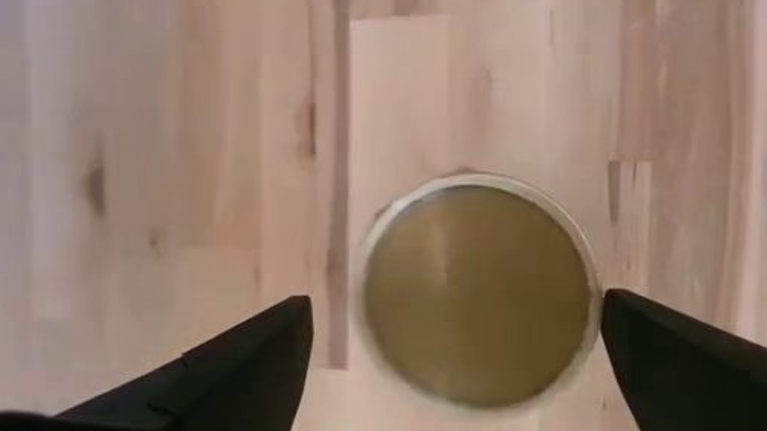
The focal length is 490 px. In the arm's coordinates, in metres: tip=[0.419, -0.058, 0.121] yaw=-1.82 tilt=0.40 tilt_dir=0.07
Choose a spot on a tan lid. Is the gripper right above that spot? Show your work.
Tan lid: at (479, 292)
Going straight down, the gripper lands at: (460, 318)
Gap right in the picture ~ 0.005 m
Gap up in the picture ~ 0.006 m
Picture right, in the arm's axes = (cos(yaw), sin(yaw)) = (cos(-1.82), sin(-1.82)) = (-0.247, -0.969)
Picture up, in the arm's axes = (-sin(yaw), cos(yaw)) = (0.969, -0.247)
Move = gap right * picture right + gap up * picture up = 0.005 * (-0.247, -0.969) + 0.006 * (0.969, -0.247) = (0.005, -0.006) m
New position = tip + move = (0.419, -0.058) + (0.005, -0.006) = (0.424, -0.064) m
Length of the move = sqrt(0.005**2 + (-0.006)**2) = 0.008 m
Lined up (within 0.02 m)? 0.008 < 0.02, so yes
